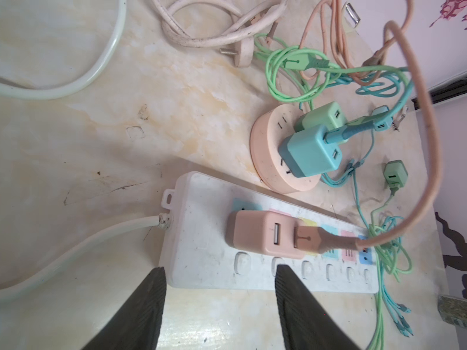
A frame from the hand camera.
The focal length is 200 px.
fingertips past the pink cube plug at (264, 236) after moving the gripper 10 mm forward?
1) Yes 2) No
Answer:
2
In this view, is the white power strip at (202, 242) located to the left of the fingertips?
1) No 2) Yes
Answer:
2
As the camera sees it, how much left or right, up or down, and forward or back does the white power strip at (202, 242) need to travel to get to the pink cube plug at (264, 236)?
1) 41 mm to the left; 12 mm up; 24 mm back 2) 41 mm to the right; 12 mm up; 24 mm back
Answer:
2
